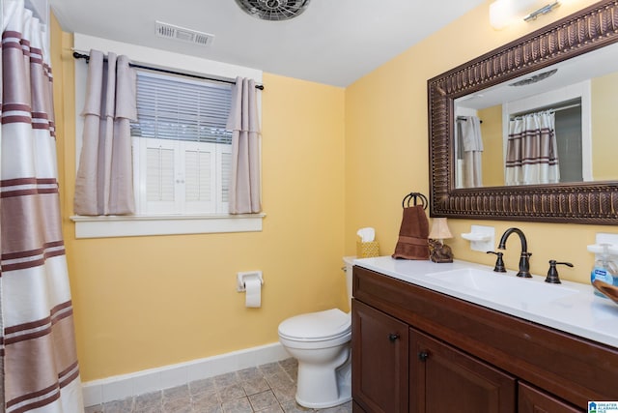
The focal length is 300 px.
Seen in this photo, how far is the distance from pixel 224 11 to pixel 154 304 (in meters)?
1.86

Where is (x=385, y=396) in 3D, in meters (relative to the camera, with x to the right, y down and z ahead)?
(0.37, 0.91, 1.44)

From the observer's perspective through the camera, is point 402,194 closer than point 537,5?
No

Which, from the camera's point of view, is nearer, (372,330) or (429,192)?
(372,330)

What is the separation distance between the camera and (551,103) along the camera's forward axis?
4.24 feet

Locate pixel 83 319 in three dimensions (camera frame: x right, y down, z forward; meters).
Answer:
(-1.41, 0.71, 1.87)

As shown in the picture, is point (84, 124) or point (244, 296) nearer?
point (84, 124)

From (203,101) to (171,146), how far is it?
41 cm

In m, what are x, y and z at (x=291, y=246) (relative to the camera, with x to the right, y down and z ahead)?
(-0.15, 0.33, 2.47)

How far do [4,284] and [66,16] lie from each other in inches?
57.4

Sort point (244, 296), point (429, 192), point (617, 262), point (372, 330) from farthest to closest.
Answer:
point (244, 296) → point (429, 192) → point (372, 330) → point (617, 262)

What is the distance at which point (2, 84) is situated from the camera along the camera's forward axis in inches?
45.3

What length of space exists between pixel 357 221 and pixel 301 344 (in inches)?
43.9

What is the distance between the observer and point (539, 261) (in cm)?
135

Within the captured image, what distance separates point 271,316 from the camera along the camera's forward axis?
7.87ft

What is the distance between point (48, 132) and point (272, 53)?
1366mm

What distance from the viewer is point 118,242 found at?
6.40 feet

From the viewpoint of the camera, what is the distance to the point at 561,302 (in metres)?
1.00

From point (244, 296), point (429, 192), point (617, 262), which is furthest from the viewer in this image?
point (244, 296)

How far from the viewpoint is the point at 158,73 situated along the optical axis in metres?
2.05

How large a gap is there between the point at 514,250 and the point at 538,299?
0.33 meters

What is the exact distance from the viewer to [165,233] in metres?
2.06

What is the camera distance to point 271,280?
2.39 meters
